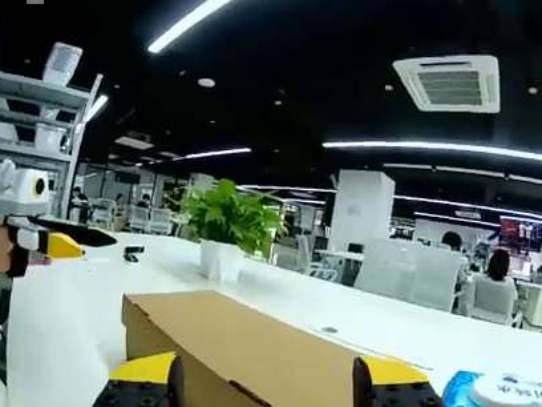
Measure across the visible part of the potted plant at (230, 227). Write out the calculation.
Real size ≈ 27.5 cm
Edge pixels: (199, 238), (279, 212)
Size in the image = √((279 − 199)² + (238 − 212)²) = 84 px
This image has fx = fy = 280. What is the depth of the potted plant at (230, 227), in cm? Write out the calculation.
Distance from the camera = focal length × real size ÷ size in the image = 280 × 27.5 ÷ 84 = 91.7 cm
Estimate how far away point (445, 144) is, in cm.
311.7
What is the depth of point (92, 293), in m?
0.527
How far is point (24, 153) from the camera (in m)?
1.566
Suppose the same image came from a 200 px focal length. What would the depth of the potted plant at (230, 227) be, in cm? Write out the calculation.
Distance from the camera = focal length × real size ÷ size in the image = 200 × 27.5 ÷ 84 = 65.5 cm
